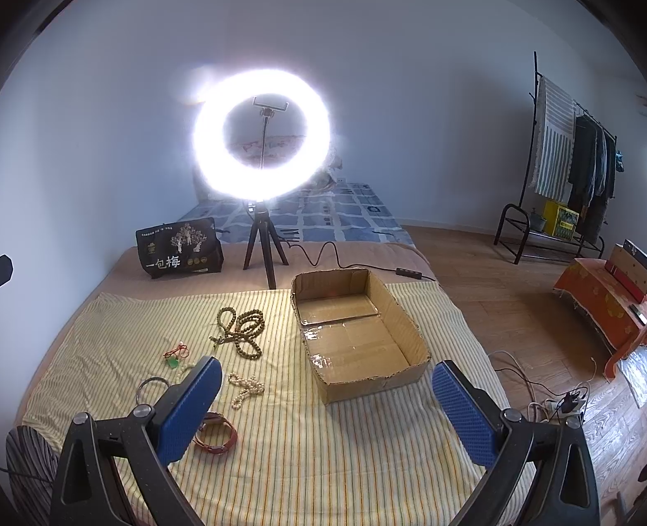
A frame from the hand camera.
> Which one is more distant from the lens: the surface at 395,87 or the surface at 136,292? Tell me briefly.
The surface at 395,87 sits farther back.
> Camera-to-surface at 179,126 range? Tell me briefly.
About 0.95 m from the camera.
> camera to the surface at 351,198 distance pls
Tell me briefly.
Looks like 1.37 m.
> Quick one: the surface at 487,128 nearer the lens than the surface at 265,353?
No.
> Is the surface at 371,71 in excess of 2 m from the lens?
No.
